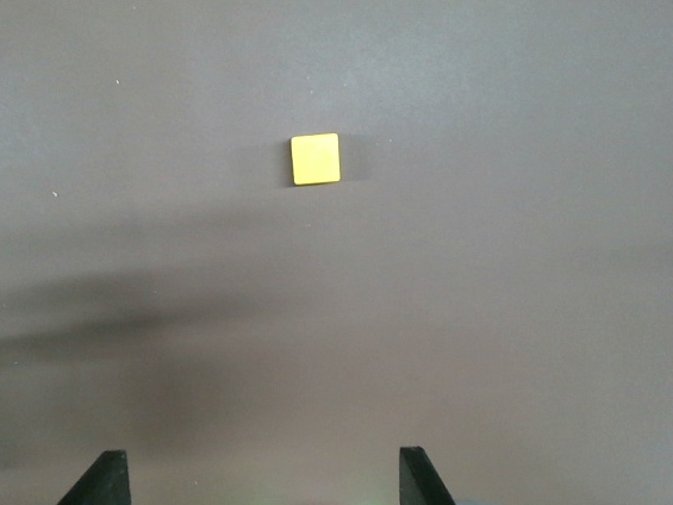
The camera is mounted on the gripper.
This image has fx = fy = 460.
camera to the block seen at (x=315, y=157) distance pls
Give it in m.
From the lens, the block seen at (x=315, y=157) is about 0.49 m away.
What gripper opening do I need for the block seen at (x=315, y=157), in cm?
The real-world width of the block seen at (x=315, y=157) is close to 5 cm.
